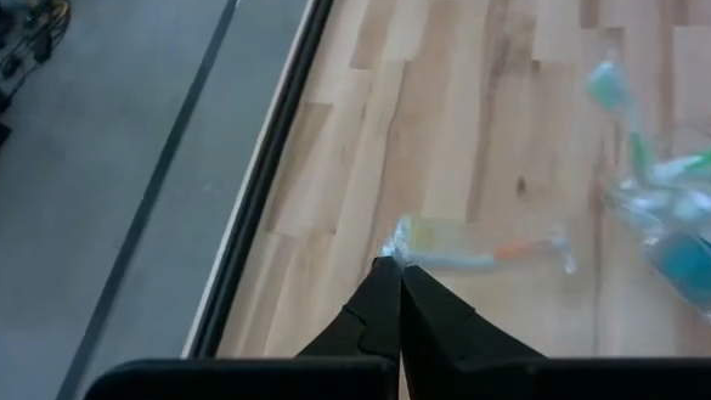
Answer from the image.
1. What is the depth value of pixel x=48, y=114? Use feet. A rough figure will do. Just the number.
7
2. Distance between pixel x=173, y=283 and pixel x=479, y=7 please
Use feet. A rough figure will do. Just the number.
5
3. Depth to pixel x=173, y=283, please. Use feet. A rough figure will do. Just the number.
5
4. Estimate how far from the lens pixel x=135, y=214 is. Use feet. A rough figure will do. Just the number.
5
